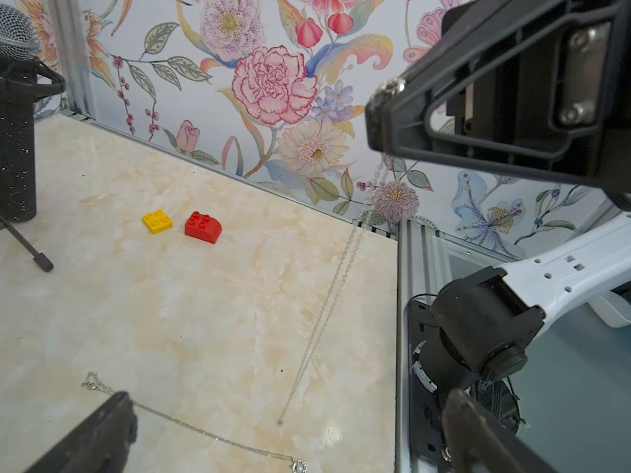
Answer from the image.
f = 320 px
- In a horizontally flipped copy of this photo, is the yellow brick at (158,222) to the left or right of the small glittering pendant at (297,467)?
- right
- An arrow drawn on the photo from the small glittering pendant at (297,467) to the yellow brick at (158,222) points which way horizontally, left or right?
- left
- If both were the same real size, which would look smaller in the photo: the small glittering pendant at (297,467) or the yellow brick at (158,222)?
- the yellow brick
